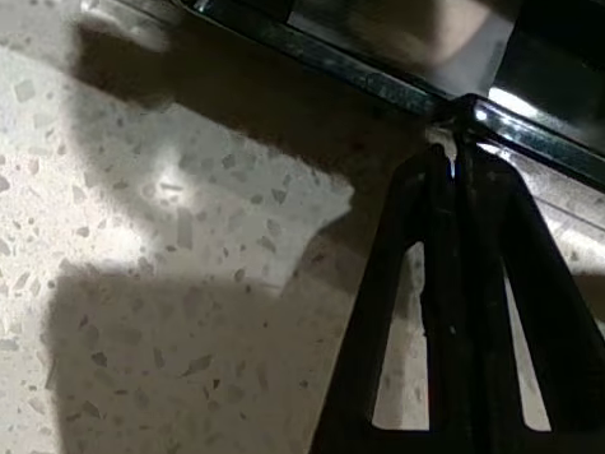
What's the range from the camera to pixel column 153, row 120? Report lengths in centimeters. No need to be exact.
17
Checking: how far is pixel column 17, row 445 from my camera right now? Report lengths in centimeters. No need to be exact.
17
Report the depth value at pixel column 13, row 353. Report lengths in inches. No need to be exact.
7
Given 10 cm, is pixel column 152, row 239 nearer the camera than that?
No
